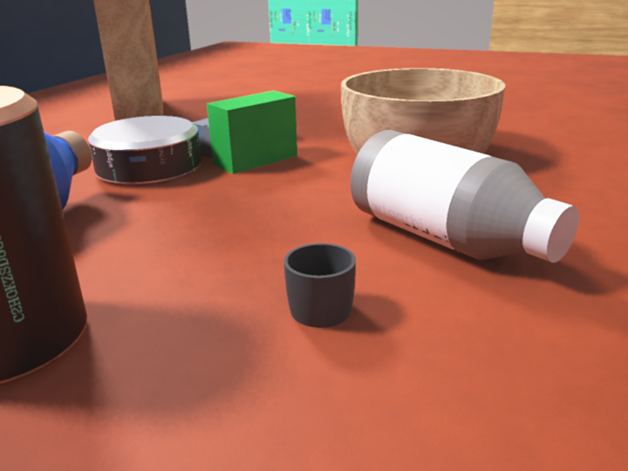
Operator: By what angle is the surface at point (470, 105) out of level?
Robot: 90°
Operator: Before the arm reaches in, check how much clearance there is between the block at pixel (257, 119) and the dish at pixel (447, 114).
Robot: 0.039 meters
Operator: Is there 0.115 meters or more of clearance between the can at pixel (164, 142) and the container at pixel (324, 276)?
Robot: yes
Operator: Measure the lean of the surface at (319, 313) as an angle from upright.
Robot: 6°
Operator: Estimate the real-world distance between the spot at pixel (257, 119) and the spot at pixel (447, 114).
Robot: 0.147 meters
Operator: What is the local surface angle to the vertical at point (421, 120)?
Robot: 2°
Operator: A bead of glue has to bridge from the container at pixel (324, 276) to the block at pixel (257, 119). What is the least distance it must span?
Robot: 0.192 meters
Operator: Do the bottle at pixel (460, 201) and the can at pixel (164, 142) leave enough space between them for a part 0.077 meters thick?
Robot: yes
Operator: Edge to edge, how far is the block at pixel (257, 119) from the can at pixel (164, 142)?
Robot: 0.009 meters
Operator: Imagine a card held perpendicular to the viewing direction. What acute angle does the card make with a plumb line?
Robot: 26°
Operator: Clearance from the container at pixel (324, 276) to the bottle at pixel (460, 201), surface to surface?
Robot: 0.062 meters
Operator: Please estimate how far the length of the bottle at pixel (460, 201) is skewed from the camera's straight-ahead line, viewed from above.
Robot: 40°
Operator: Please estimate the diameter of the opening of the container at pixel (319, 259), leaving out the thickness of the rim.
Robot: 0.031 meters
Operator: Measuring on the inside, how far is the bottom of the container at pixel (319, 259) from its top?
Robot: 0.022 meters
